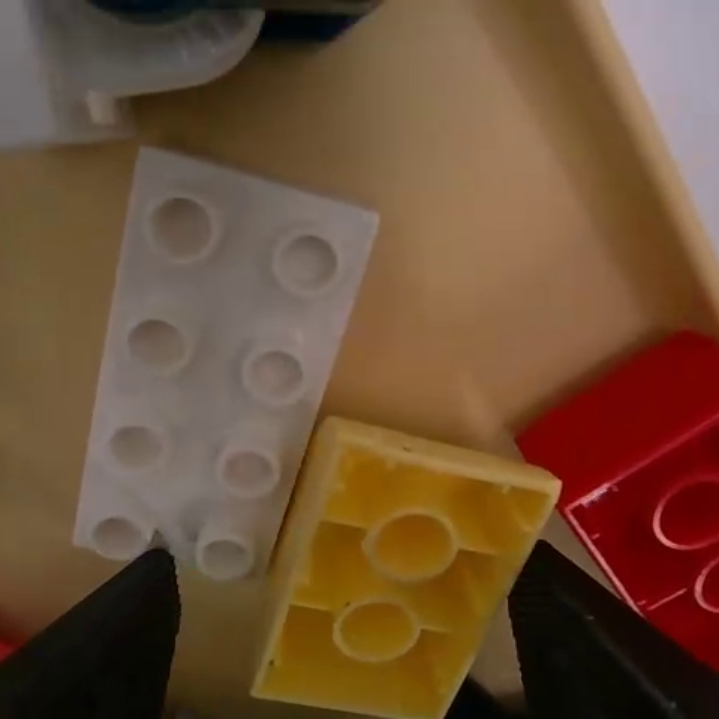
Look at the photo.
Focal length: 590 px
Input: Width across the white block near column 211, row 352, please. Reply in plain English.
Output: Just about 1.2 inches.
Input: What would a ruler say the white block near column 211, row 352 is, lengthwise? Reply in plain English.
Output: I'd guess 2.2 inches.
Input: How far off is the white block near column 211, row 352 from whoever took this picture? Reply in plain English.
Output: The depth is 3.2 inches.
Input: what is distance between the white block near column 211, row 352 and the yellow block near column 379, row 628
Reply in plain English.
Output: I get 1.8 inches.
